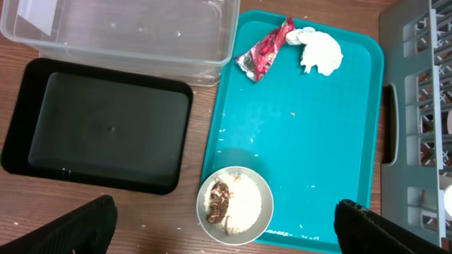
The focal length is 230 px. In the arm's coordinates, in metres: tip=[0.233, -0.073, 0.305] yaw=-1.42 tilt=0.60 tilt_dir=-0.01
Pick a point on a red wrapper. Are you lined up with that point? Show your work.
Red wrapper: at (255, 62)
Spot straight below the gripper: (207, 170)
Offset right in the image ≈ 0.082 m
Offset up in the image ≈ 0.191 m
Image right, in the arm's axes = (cos(yaw), sin(yaw)) = (cos(-1.42), sin(-1.42)) = (0.150, -0.989)
Image up, in the arm's axes = (-sin(yaw), cos(yaw)) = (0.989, 0.150)
Move = offset right × image right + offset up × image up = 0.082 × (0.150, -0.989) + 0.191 × (0.989, 0.150) = (0.201, -0.052) m
New position = tip + move = (0.233, -0.073) + (0.201, -0.052) = (0.434, -0.125) m
Distance to move = √(0.201² + (-0.052)²) = 0.208 m
Lined up (within 0.02 m)? 0.208 ≥ 0.02, so no
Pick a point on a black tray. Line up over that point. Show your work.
Black tray: at (97, 130)
Spot straight below the gripper: (207, 170)
Offset right in the image ≈ -0.189 m
Offset up in the image ≈ 0.066 m
Image right, in the arm's axes = (cos(yaw), sin(yaw)) = (cos(-1.42), sin(-1.42)) = (0.150, -0.989)
Image up, in the arm's axes = (-sin(yaw), cos(yaw)) = (0.989, 0.150)
Move = offset right × image right + offset up × image up = -0.189 × (0.150, -0.989) + 0.066 × (0.989, 0.150) = (0.037, 0.197) m
New position = tip + move = (0.233, -0.073) + (0.037, 0.197) = (0.270, 0.124) m
Distance to move = √(0.037² + 0.197²) = 0.200 m
Lined up before the move (within 0.02 m)? 0.200 ≥ 0.02, so no
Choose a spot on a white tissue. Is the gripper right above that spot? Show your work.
White tissue: at (322, 53)
Spot straight below the gripper: (207, 170)
Offset right in the image ≈ 0.199 m
Offset up in the image ≈ 0.206 m
Image right, in the arm's axes = (cos(yaw), sin(yaw)) = (cos(-1.42), sin(-1.42)) = (0.150, -0.989)
Image up, in the arm's axes = (-sin(yaw), cos(yaw)) = (0.989, 0.150)
Move = offset right × image right + offset up × image up = 0.199 × (0.150, -0.989) + 0.206 × (0.989, 0.150) = (0.234, -0.166) m
New position = tip + move = (0.233, -0.073) + (0.234, -0.166) = (0.467, -0.239) m
Distance to move = √(0.234² + (-0.166)²) = 0.287 m
Lined up (within 0.02 m)? 0.287 ≥ 0.02, so no
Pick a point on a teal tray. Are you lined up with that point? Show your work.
Teal tray: at (308, 149)
Spot straight below the gripper: (207, 170)
Offset right in the image ≈ 0.184 m
Offset up in the image ≈ 0.038 m
Image right, in the arm's axes = (cos(yaw), sin(yaw)) = (cos(-1.42), sin(-1.42)) = (0.150, -0.989)
Image up, in the arm's axes = (-sin(yaw), cos(yaw)) = (0.989, 0.150)
Move = offset right × image right + offset up × image up = 0.184 × (0.150, -0.989) + 0.038 × (0.989, 0.150) = (0.065, -0.176) m
New position = tip + move = (0.233, -0.073) + (0.065, -0.176) = (0.298, -0.249) m
Distance to move = √(0.065² + (-0.176)²) = 0.188 m
Lined up (within 0.02 m)? 0.188 ≥ 0.02, so no
